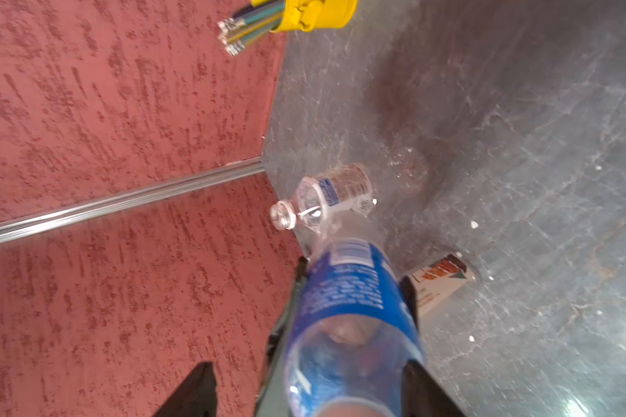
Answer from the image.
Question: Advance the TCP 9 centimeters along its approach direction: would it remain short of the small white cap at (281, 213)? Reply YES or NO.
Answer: YES

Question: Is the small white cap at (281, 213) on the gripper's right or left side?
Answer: Left

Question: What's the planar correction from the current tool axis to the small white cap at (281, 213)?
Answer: 2.7 centimeters to the left and 5.3 centimeters down

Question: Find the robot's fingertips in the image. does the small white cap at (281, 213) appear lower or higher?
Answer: Higher

